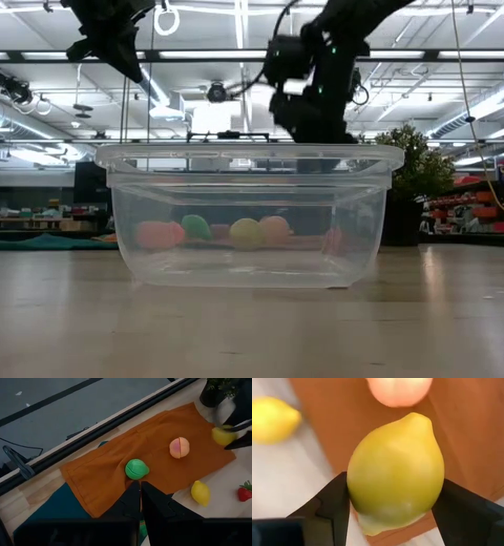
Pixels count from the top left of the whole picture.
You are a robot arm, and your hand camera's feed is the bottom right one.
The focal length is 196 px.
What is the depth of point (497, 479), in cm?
20.0
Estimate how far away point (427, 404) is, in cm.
19.1
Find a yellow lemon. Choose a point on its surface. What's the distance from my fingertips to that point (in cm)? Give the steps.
Where the fingertips would meet: pixel (389, 482), depth: about 10.9 cm
Yellow lemon: pixel (395, 481), depth: about 7.7 cm
Ahead = object depth - fingertip depth = 7.7 - 10.9 = -3.2 cm
Right of the fingertips: about -0.1 cm
Down from the fingertips: about -0.6 cm
Total distance = sqrt(ahead^2 + right^2 + down^2) = sqrt((-3.2)^2 + (-0.1)^2 + (-0.6)^2) = 3.3 cm
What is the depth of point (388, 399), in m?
0.170
